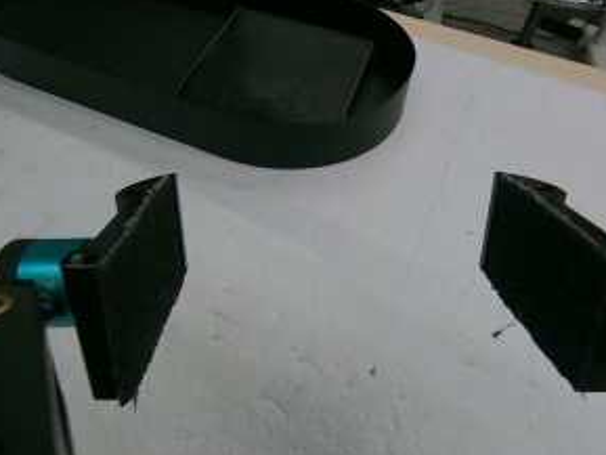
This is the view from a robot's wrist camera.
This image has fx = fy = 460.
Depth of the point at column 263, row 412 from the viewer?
Roughly 15.7 cm
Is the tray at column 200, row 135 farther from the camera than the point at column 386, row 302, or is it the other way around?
The tray at column 200, row 135
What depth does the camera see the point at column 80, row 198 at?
Roughly 21.4 cm
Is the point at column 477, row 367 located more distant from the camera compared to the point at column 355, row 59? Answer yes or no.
No
